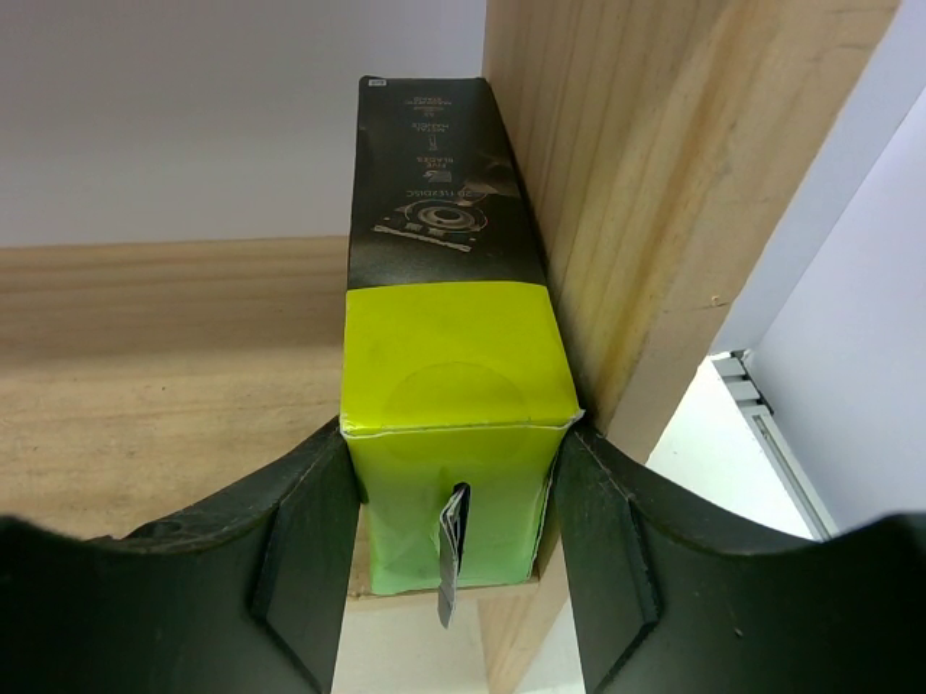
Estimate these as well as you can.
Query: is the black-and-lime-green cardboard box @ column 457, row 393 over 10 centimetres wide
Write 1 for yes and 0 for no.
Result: 0
